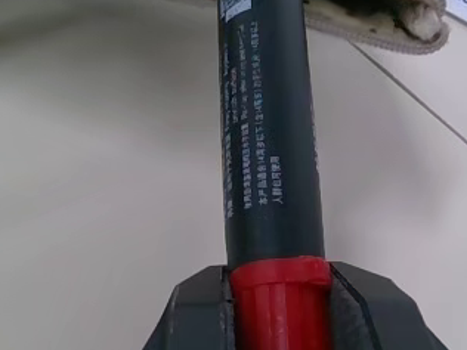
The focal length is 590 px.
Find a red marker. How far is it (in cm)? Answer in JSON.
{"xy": [281, 281], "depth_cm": 8.6}
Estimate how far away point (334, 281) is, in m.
0.088
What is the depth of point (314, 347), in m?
0.084
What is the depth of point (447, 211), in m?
0.224
